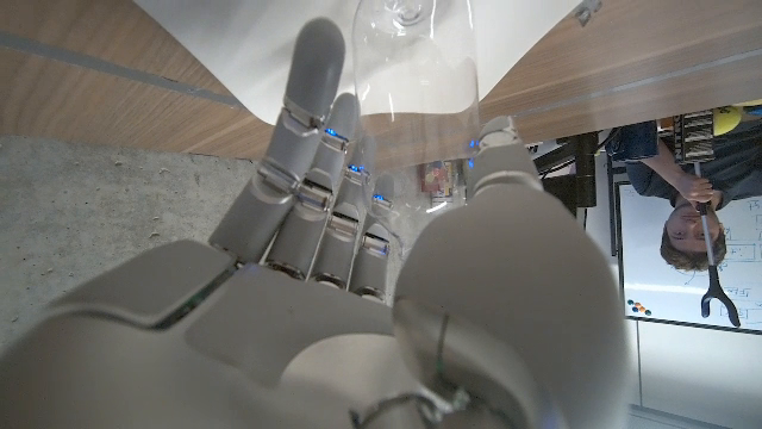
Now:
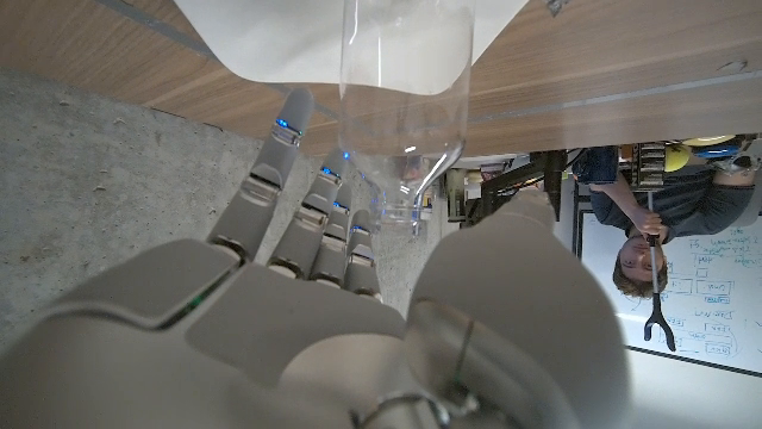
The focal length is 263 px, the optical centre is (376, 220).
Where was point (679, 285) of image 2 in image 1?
[739, 252]
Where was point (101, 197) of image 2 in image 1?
[157, 242]
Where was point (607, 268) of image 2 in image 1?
[653, 242]
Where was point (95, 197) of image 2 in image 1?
[152, 242]
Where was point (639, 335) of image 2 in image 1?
[696, 311]
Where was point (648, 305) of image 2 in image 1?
[704, 278]
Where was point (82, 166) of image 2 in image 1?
[139, 216]
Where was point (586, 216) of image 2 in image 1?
[622, 188]
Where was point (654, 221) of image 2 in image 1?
[703, 187]
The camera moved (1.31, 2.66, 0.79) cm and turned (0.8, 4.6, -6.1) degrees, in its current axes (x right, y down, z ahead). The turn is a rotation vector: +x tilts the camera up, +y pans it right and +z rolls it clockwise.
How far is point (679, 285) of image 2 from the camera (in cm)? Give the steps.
In image 1: (739, 252)
Lens distortion: small
With the camera's turn undone = (739, 252) rotated by (-0.8, -4.6, 6.1) degrees = (680, 286)
Shift in x = 680 - 679 = 1 px, too small to triangulate
Depth ~ 149.9 cm
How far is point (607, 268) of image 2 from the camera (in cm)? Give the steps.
In image 1: (653, 242)
Lens distortion: small
With the camera's turn undone = (653, 242) rotated by (-0.8, -4.6, 6.1) degrees = (609, 270)
Shift in x = 609 - 607 = 2 px, too small to triangulate
Depth ~ 165.1 cm
